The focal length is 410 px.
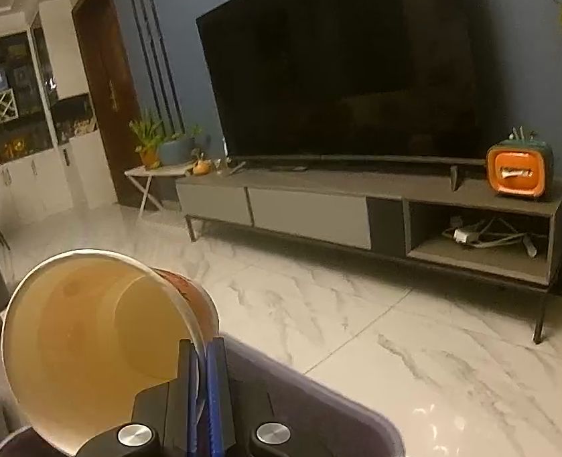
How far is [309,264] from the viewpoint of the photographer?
1.850 metres

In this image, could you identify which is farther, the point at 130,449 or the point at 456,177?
the point at 456,177

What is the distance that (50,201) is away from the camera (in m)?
4.456

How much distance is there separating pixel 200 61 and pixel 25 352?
8.657 feet

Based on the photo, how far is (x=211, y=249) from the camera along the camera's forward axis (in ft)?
7.406

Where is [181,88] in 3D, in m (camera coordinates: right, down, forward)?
(-0.670, -0.997, 2.750)

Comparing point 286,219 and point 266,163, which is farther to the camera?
point 266,163

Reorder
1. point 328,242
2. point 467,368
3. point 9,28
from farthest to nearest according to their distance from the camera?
point 9,28 > point 328,242 > point 467,368

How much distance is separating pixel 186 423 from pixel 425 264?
4.190 feet

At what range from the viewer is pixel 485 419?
82.5 cm

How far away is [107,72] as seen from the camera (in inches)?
143.27

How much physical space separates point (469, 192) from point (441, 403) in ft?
2.018

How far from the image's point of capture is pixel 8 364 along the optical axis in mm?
111

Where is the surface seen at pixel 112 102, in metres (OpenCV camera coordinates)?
(-1.621, -1.281, 3.758)

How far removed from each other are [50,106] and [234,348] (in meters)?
4.979

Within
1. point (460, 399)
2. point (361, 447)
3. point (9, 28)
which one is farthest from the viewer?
point (9, 28)

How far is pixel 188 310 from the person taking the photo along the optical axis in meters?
0.112

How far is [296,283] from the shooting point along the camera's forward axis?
169.7cm

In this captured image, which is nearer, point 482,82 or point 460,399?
point 460,399

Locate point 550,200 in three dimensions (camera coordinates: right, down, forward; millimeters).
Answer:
(763, -89, 984)

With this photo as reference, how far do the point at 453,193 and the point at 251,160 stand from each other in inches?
49.17

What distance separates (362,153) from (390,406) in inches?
40.19

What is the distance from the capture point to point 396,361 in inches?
43.59
